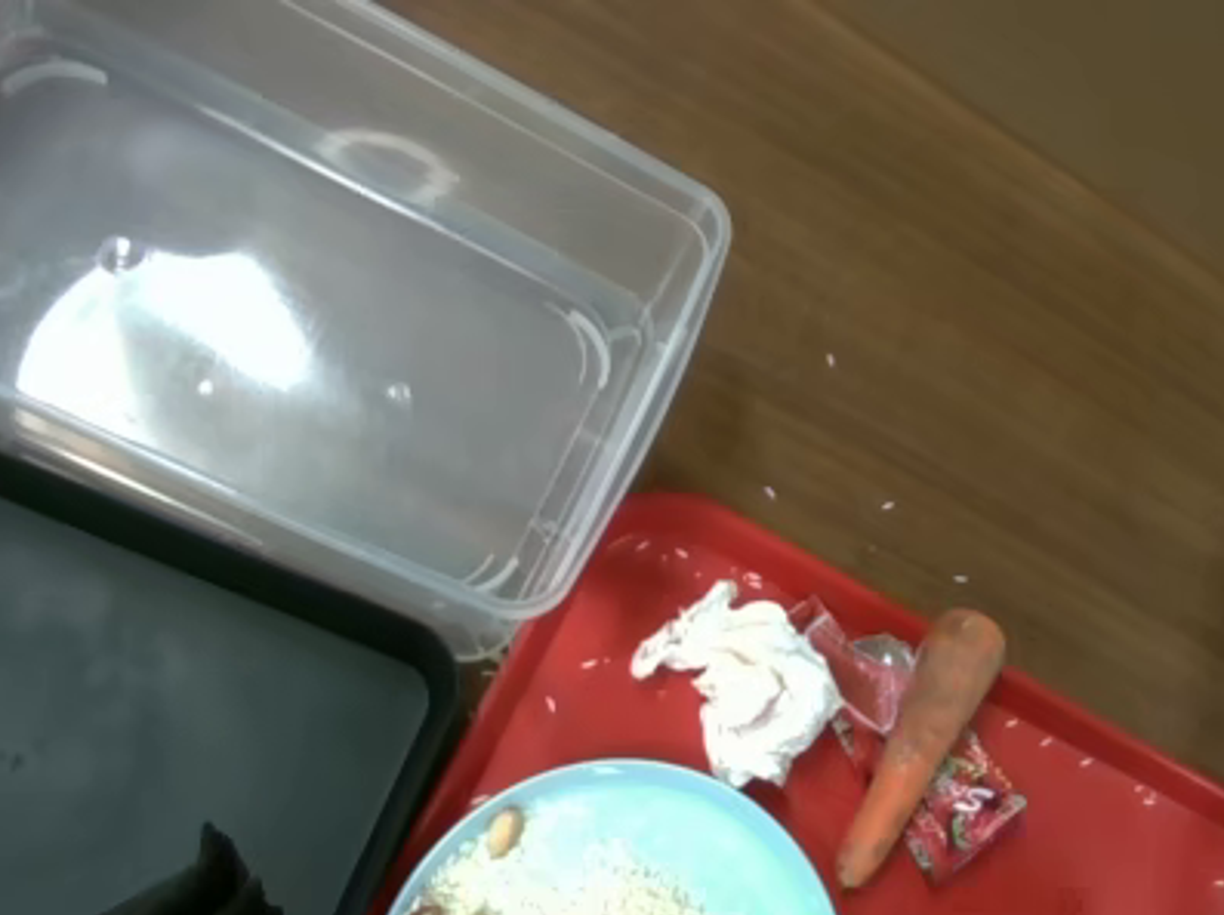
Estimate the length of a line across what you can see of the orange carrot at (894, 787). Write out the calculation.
Actual size: about 13.0 cm
Opposite edges: (845, 886), (982, 614)
Apparent size = sqrt((982 - 845)^2 + (886 - 614)^2) = 305 px
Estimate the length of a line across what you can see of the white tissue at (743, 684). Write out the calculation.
Actual size: about 7.6 cm
Opposite edges: (681, 611), (800, 752)
Apparent size = sqrt((800 - 681)^2 + (752 - 611)^2) = 185 px
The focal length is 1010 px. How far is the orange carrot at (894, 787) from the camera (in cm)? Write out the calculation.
Distance = focal length * actual size / apparent size = 1010 * 13.0 / 305 = 43.0 cm
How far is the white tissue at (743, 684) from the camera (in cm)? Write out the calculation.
Distance = focal length * actual size / apparent size = 1010 * 7.6 / 185 = 41.5 cm
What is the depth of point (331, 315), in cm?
42.8
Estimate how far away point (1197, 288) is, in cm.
60.2
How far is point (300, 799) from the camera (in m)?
0.373
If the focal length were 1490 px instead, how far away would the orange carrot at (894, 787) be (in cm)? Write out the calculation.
Distance = focal length * actual size / apparent size = 1490 * 13.0 / 305 = 63.5 cm
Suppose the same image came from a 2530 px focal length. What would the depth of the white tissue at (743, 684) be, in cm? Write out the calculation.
Distance = focal length * actual size / apparent size = 2530 * 7.6 / 185 = 103.9 cm
